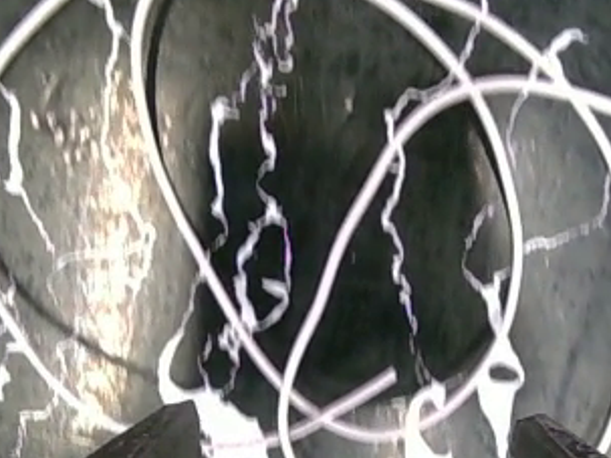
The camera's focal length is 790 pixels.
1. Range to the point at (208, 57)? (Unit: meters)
Maybe 0.155 meters.
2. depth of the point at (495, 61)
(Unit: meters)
About 0.154 meters from the camera.
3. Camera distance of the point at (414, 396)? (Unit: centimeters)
Roughly 16.8 centimeters.
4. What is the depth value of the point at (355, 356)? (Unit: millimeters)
About 167 millimeters.
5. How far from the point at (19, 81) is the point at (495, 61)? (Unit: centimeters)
It comes to 9.0 centimeters.
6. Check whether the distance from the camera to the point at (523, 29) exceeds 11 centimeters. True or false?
true
